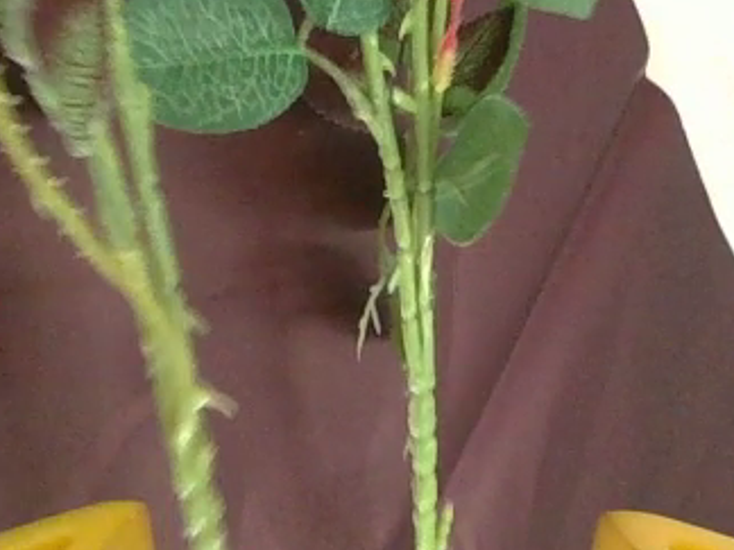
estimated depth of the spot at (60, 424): 17.9 cm
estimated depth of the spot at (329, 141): 22.4 cm
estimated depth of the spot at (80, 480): 18.2 cm
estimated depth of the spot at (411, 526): 25.2 cm
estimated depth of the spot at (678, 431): 36.6 cm
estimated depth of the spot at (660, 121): 34.4 cm
